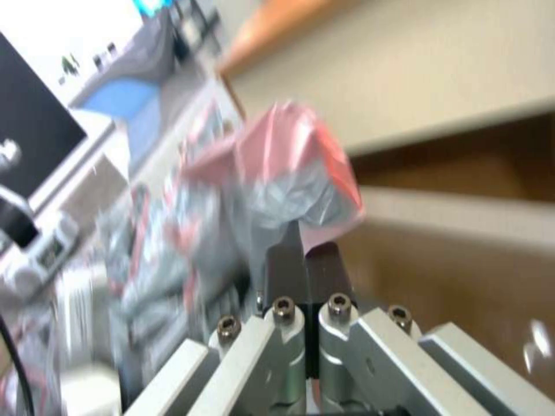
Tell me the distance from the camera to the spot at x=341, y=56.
13.4 inches
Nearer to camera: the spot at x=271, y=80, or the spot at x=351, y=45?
The spot at x=351, y=45
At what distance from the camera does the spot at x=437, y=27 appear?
11.2 inches
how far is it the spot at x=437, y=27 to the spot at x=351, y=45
3.5 inches
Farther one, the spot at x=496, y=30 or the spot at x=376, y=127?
The spot at x=376, y=127
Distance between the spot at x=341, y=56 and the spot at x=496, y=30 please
6.0 inches
